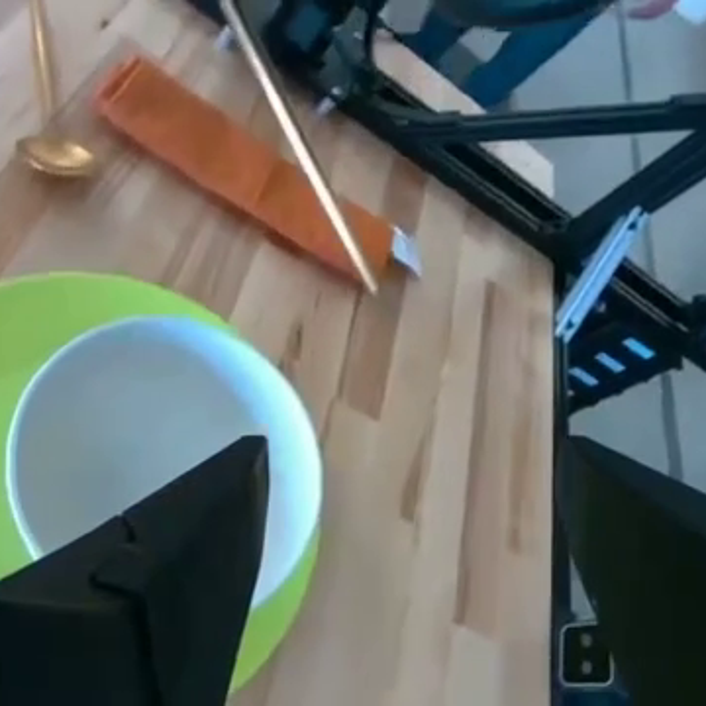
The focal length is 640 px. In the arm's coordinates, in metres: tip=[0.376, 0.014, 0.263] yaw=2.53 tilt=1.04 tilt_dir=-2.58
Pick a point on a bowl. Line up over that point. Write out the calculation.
Bowl: at (136, 450)
Spot straight below the gripper: (83, 656)
Gap right in the image ≈ 0.000 m
Gap up in the image ≈ 0.100 m
Image right, in the arm's axes = (cos(yaw), sin(yaw)) = (cos(2.53), sin(2.53)) = (-0.819, 0.574)
Image up, in the arm's axes = (-sin(yaw), cos(yaw)) = (-0.574, -0.819)
Move = gap right × image right + gap up × image up = 0.000 × (-0.819, 0.574) + 0.100 × (-0.574, -0.819) = (-0.057, -0.082) m
Goal = tip + move = (0.376, 0.014) + (-0.057, -0.082) = (0.319, -0.068) m
Distance to move = √((-0.057)² + (-0.082)²) = 0.100 m
Lined up before moving (within 0.02 m)? 0.100 ≥ 0.02, so no
